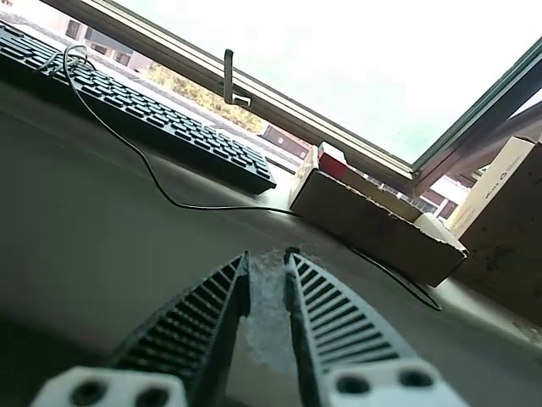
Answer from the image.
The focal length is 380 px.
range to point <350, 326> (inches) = 3.7
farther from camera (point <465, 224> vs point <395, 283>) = point <465, 224>
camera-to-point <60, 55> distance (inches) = 14.1
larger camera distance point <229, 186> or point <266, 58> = point <266, 58>
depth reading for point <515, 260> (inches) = 18.8
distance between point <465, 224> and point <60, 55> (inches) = 19.3
